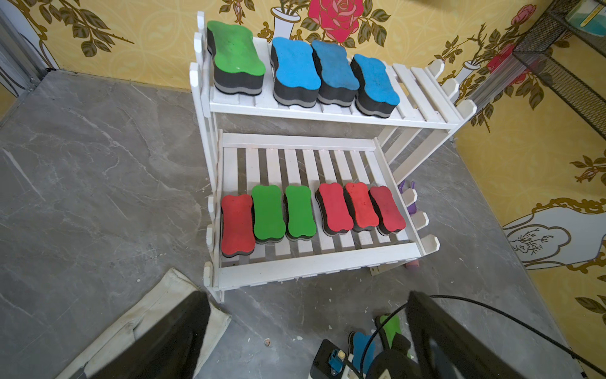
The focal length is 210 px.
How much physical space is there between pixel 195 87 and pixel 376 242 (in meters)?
0.283

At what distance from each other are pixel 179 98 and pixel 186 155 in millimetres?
171

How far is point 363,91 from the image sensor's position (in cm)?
19.7

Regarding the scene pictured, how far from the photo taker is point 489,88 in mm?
669

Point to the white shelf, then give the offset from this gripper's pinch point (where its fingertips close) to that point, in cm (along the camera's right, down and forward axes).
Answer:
[311, 262], offset (0.9, 4.0, 16.4)

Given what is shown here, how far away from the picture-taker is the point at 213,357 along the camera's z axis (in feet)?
0.985

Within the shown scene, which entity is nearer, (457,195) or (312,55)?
(312,55)

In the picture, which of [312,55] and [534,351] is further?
[534,351]

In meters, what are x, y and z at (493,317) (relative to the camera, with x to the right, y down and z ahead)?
(0.399, 0.264, 0.443)

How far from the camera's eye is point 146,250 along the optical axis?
346 mm

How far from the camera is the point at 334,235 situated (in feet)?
0.959

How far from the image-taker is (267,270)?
0.794 ft

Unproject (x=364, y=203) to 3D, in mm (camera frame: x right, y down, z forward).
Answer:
(88, 27, 313)

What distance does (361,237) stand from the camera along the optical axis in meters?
0.306

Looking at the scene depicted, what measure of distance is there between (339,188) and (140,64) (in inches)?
21.99

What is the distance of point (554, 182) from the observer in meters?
0.538

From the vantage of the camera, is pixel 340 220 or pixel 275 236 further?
pixel 340 220

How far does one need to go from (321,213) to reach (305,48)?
7.69 inches
